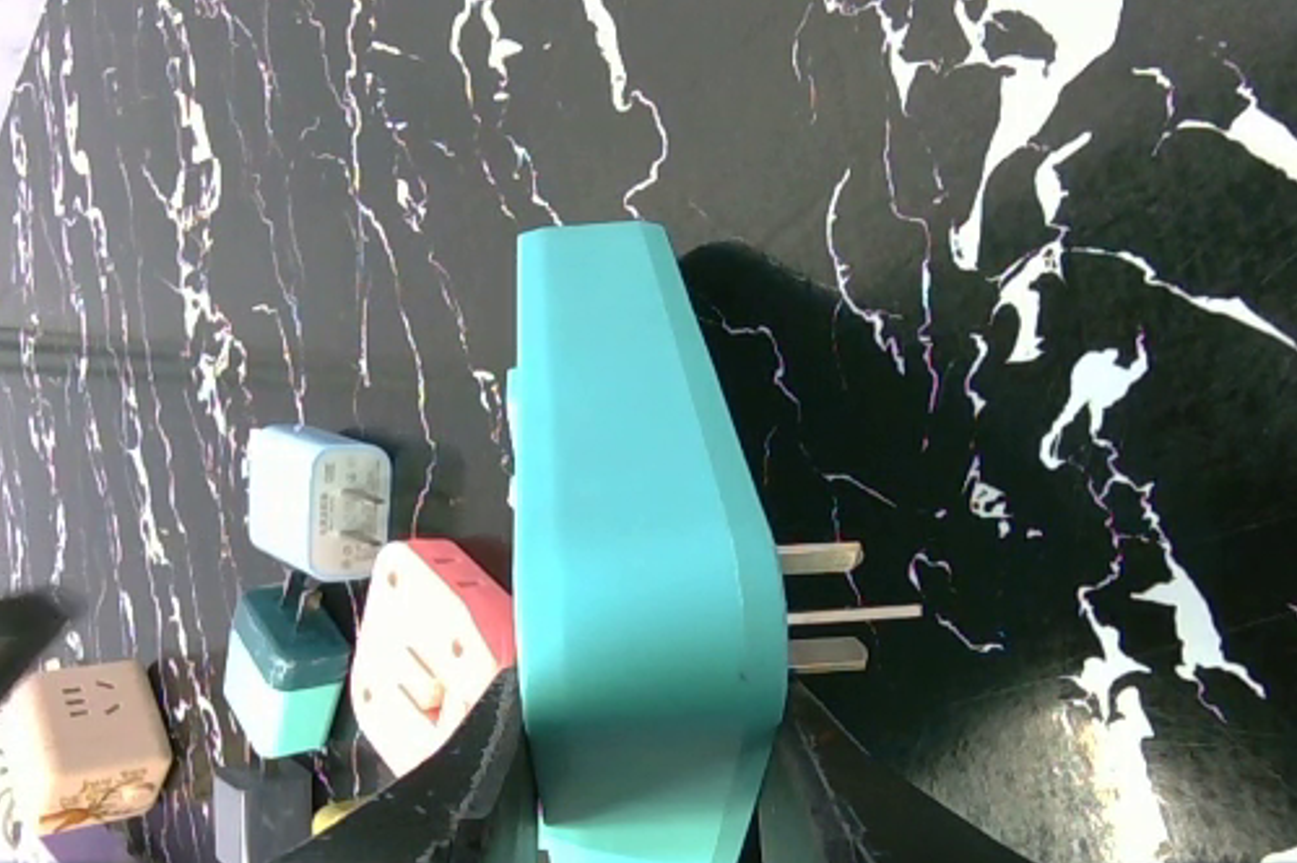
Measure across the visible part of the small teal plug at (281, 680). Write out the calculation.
True size ≈ 5.0 cm
Edges: (263, 754), (299, 610)
Apparent size = √((299 - 263)² + (754 - 610)²) = 148 px
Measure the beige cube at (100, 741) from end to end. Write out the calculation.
True size ≈ 6.9 cm
Edges: (7, 760), (162, 729)
Apparent size = √((162 - 7)² + (760 - 729)²) = 158 px
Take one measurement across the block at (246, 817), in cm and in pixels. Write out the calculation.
True size ≈ 3.5 cm
Edges: (211, 817), (310, 817)
Apparent size = 310 - 211 = 99 px
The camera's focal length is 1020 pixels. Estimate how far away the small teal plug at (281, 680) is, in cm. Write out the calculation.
Distance = focal length · true size / apparent size = 1020 · 5.0 / 148 = 34.5 cm
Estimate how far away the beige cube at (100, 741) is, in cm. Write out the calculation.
Distance = focal length · true size / apparent size = 1020 · 6.9 / 158 = 44.5 cm
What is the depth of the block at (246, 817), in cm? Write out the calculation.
Distance = focal length · true size / apparent size = 1020 · 3.5 / 99 = 36.1 cm
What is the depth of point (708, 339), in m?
0.22
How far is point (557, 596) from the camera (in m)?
0.11
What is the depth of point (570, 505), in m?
0.12
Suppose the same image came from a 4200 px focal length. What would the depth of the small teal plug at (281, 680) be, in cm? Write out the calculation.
Distance = focal length · true size / apparent size = 4200 · 5.0 / 148 = 141.9 cm
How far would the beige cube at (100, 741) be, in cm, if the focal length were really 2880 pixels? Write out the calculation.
Distance = focal length · true size / apparent size = 2880 · 6.9 / 158 = 125.8 cm
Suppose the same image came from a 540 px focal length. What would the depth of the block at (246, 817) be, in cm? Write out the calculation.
Distance = focal length · true size / apparent size = 540 · 3.5 / 99 = 19.1 cm
